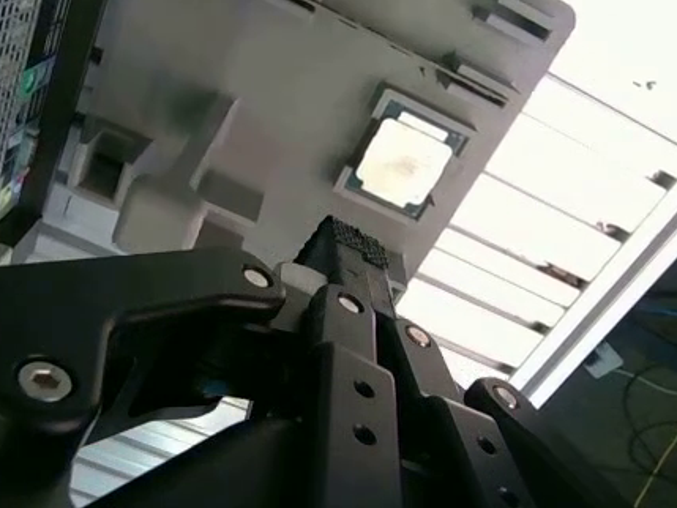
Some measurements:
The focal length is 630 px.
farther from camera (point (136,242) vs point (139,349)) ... Point (136,242)
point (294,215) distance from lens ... 37.8 cm
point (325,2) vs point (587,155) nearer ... Point (325,2)
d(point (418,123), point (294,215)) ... 9.1 cm
